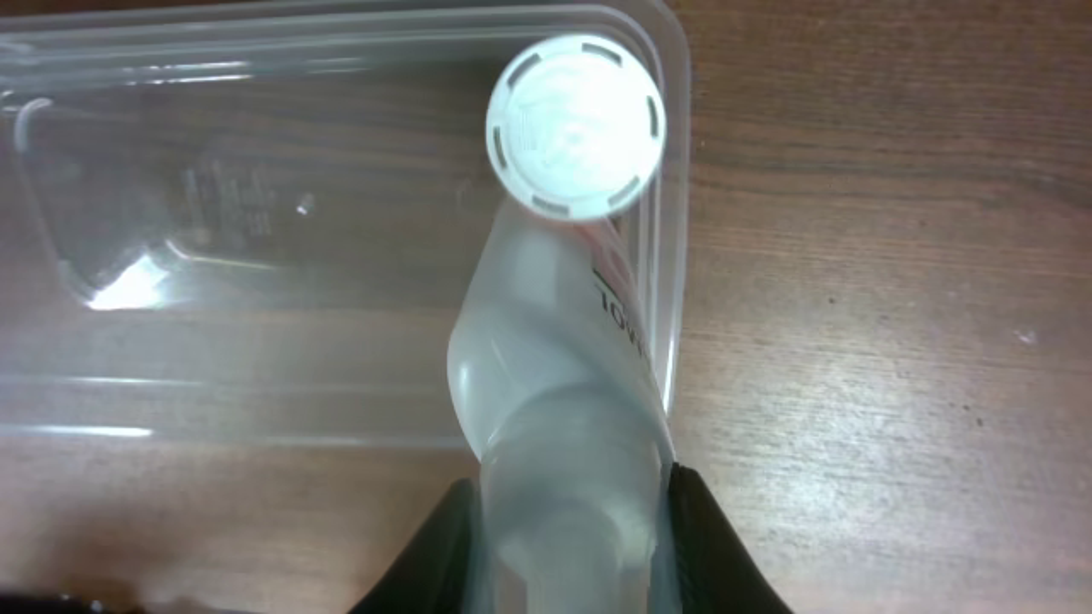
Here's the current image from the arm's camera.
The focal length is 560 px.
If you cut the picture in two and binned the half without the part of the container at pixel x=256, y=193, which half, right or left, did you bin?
right
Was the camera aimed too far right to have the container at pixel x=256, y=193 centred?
yes
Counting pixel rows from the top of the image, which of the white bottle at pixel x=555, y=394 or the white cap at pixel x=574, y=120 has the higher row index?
the white bottle
